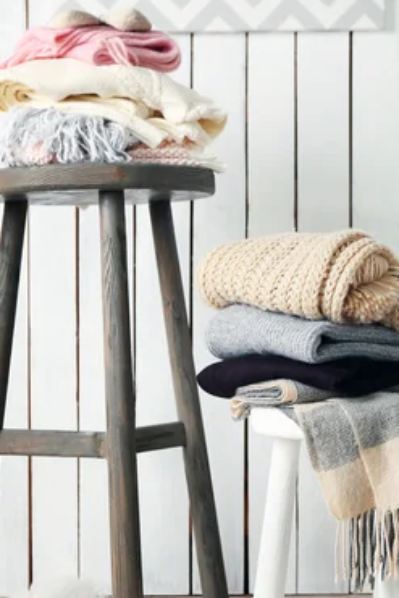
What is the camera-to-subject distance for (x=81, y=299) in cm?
202

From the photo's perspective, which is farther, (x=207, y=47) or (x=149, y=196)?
(x=207, y=47)

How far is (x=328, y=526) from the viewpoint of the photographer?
2003mm

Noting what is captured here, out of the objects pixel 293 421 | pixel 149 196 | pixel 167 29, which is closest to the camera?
pixel 293 421

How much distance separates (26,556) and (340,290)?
999 millimetres

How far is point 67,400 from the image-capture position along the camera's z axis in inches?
79.5

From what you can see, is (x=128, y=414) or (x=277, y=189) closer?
(x=128, y=414)

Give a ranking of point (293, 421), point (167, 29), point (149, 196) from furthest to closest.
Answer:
point (167, 29)
point (149, 196)
point (293, 421)

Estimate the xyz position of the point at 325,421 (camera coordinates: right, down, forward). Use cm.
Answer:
(14, 13, 125)

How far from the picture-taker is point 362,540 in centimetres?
124

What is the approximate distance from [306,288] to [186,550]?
0.87 meters

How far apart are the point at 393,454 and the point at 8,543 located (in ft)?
3.25

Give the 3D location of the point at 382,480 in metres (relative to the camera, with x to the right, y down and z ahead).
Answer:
(0.20, 0.20, 1.23)

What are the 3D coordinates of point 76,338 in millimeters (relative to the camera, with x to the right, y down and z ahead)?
(-214, 69, 2019)

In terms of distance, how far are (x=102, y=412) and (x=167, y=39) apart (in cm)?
69

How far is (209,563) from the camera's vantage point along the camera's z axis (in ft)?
5.70

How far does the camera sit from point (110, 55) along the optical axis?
61.4 inches

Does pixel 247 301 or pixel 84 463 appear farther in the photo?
pixel 84 463

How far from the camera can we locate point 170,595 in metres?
2.01

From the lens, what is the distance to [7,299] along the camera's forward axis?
5.47 feet

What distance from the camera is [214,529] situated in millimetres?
1747

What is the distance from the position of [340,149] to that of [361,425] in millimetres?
862

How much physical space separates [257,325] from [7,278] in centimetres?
47
